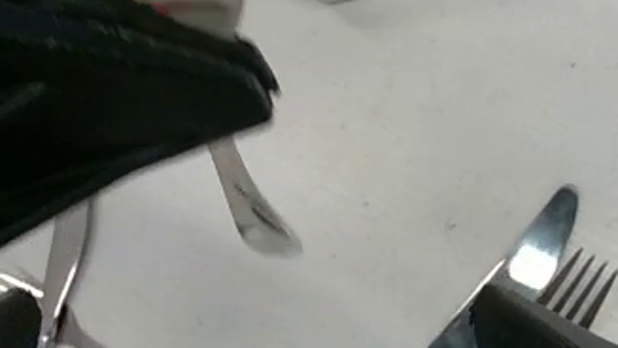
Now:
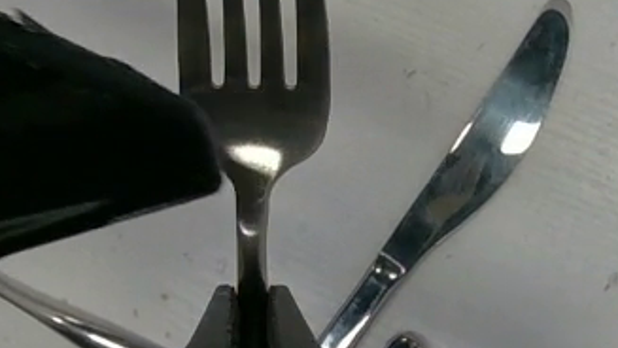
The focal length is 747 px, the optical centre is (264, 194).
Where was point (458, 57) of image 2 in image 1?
[490, 218]
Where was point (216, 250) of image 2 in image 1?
[280, 344]
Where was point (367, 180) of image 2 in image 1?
[409, 304]
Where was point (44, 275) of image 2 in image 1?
[131, 346]
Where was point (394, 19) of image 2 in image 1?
[442, 182]
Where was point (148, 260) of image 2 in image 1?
[222, 345]
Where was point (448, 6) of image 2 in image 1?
[486, 178]
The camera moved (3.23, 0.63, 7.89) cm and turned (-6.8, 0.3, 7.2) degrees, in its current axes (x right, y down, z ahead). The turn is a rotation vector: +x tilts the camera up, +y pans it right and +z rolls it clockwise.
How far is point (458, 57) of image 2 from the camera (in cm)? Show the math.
Match in image 1: (490, 218)
Lens distortion: small
Corrected for the turn = (490, 218) rotated by (6.8, -0.3, -7.2) degrees = (483, 101)
Disparity in y = 101 − 57 = 44 px
Pixels from centre = 101 − 194 = -93 px
Depth = (focal length × move down − pixels from centre × move ahead) / disparity = (747 × 0.63 − (-93) × 7.89) / 44 = (470.61 − (-733.77)) / 44 = 1204.38 / 44 = 27.4 cm
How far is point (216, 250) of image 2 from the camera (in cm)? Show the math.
Match in image 1: (280, 344)
Lens distortion: small
Corrected for the turn = (280, 344) rotated by (6.8, -0.3, -7.2) degrees = (289, 251)
Disparity in x = 289 − 216 = 73 px
Pixels from centre = 289 − 264 = 25 px
Depth = (focal length × move right − pixels from centre × move ahead) / disparity = (747 × 3.23 − 25 × 7.89) / 73 = (2412.81 − 197.25) / 73 = 2215.56 / 73 = 30.4 cm
